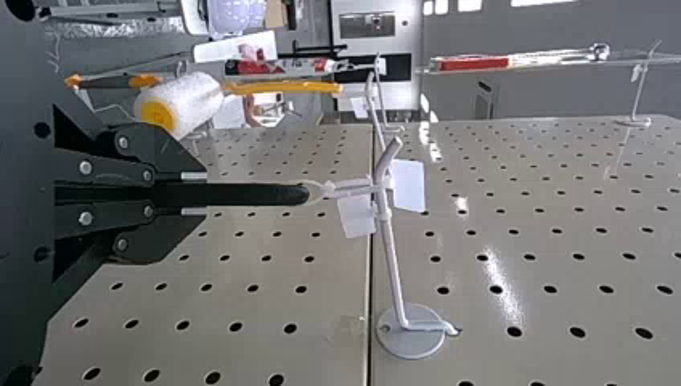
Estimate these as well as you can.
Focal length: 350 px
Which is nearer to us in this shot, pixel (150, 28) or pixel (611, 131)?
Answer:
Pixel (611, 131).
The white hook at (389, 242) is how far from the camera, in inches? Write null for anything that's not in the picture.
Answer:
Approximately 5.8 inches.
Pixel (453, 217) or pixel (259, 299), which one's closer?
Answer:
Pixel (259, 299).
